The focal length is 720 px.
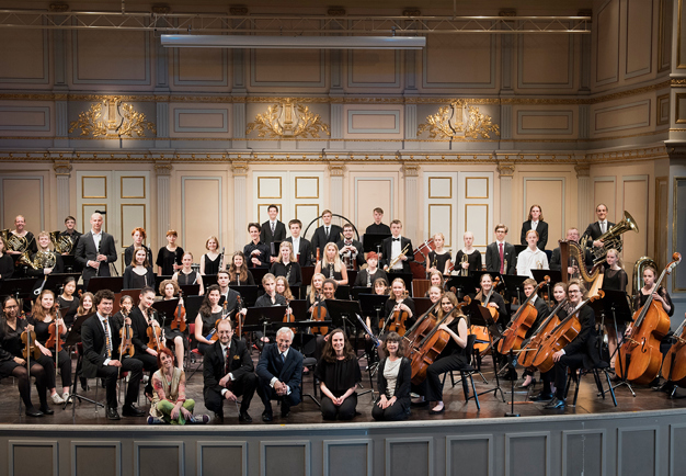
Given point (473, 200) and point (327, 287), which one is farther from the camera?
point (473, 200)

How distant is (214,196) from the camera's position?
37.9ft

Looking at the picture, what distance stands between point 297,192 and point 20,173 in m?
4.34

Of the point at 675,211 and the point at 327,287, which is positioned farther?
the point at 675,211

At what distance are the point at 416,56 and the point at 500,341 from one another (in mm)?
5961

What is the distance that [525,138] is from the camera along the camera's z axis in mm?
11766

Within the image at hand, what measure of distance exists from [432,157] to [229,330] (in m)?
6.41

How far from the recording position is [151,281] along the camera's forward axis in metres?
8.07

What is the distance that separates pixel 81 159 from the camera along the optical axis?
448 inches

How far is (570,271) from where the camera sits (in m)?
8.03

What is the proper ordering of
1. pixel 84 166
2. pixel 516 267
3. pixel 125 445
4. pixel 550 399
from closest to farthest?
1. pixel 125 445
2. pixel 550 399
3. pixel 516 267
4. pixel 84 166

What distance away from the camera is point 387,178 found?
38.3 ft

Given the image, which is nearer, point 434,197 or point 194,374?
point 194,374

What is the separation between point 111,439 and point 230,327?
4.19 ft

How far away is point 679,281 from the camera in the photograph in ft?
31.0

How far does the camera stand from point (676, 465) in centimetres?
597

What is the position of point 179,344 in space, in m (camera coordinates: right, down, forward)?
(-1.48, 0.96, 6.51)

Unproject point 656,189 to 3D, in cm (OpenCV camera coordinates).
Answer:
(418, -65, 959)

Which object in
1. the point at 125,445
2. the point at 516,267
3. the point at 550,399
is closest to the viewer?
the point at 125,445

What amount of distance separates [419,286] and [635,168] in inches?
157

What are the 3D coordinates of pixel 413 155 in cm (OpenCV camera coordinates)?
(114, -133, 1160)

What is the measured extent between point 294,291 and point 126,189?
4.36 m

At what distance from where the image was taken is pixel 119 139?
11445 mm
